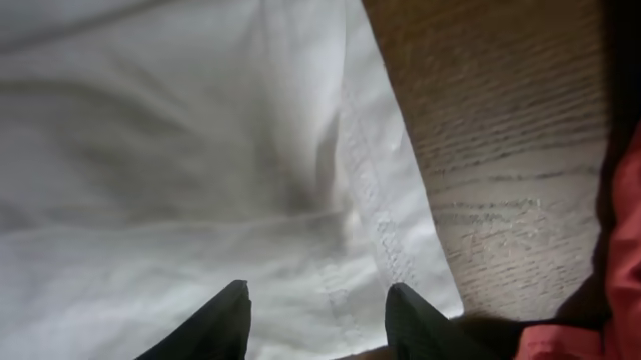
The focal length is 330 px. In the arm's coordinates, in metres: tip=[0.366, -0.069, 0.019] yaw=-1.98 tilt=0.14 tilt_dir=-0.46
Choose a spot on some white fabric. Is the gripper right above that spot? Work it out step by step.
White fabric: at (207, 165)
Spot straight below the gripper: (317, 252)
Error right in the image ≈ -0.038 m
Error up in the image ≈ 0.033 m
Image right, in the arm's axes = (cos(yaw), sin(yaw)) = (cos(-1.98), sin(-1.98)) = (-0.398, -0.917)
Image up, in the arm's axes = (-sin(yaw), cos(yaw)) = (0.917, -0.398)
Move = error right · image right + error up · image up = -0.038 · (-0.398, -0.917) + 0.033 · (0.917, -0.398) = (0.045, 0.022) m
New position = tip + move = (0.366, -0.069) + (0.045, 0.022) = (0.411, -0.047) m
Distance to move = √(0.045² + 0.022²) = 0.050 m
Lined up (within 0.02 m)? 0.050 ≥ 0.02, so no
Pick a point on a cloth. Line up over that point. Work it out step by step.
Cloth: at (551, 341)
Spot straight below the gripper: (317, 252)
Error right in the image ≈ 0.094 m
Error up in the image ≈ -0.039 m
Image right, in the arm's axes = (cos(yaw), sin(yaw)) = (cos(-1.98), sin(-1.98)) = (-0.398, -0.917)
Image up, in the arm's axes = (-sin(yaw), cos(yaw)) = (0.917, -0.398)
Move = error right · image right + error up · image up = 0.094 · (-0.398, -0.917) + (-0.039) · (0.917, -0.398) = (-0.073, -0.071) m
New position = tip + move = (0.366, -0.069) + (-0.073, -0.071) = (0.293, -0.140) m
Distance to move = √((-0.073)² + (-0.071)²) = 0.102 m
Lined up before the move (within 0.02 m)? 0.102 ≥ 0.02, so no
